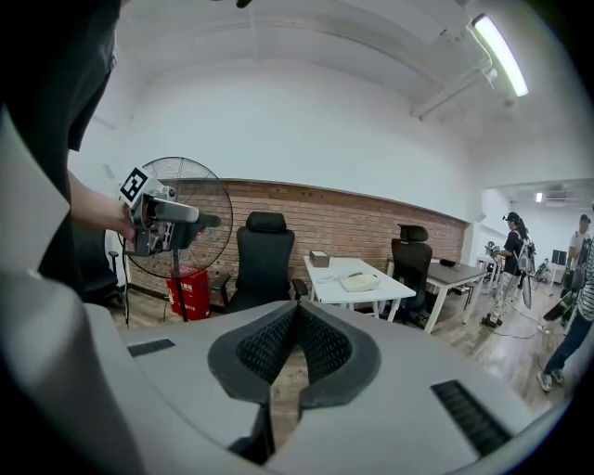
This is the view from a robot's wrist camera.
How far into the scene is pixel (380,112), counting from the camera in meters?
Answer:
1.3m
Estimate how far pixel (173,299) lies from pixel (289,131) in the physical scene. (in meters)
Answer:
2.2m
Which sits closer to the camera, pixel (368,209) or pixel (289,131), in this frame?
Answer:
pixel (289,131)
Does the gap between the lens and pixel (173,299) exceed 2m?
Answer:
no
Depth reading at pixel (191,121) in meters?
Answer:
1.1m
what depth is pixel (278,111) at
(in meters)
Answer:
1.2m
